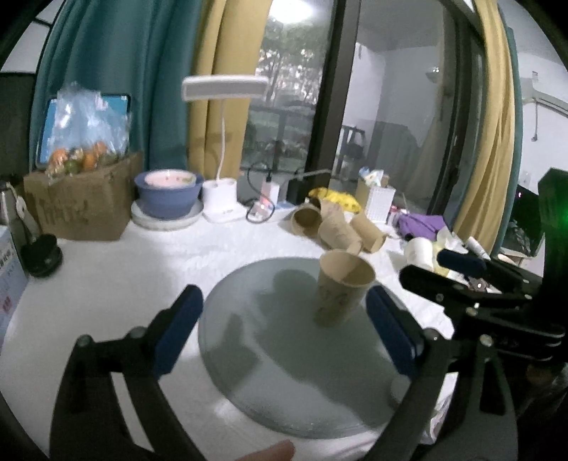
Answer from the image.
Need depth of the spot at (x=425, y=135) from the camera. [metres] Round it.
0.86

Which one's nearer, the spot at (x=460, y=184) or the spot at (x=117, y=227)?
spot at (x=117, y=227)

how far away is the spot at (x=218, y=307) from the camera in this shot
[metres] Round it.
0.27

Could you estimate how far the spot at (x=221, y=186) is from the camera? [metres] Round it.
0.50

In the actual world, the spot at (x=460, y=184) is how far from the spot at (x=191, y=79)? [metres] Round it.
1.40

